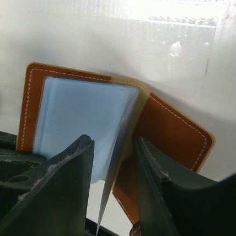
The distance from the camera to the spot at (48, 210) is 0.06 m.
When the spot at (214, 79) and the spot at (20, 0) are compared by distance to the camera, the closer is the spot at (214, 79).
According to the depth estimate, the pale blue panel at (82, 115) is 0.15 m from the camera.
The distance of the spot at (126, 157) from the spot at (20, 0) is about 0.18 m.
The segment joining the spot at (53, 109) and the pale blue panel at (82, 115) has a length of 0.02 m.
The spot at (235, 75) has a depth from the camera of 0.14 m.
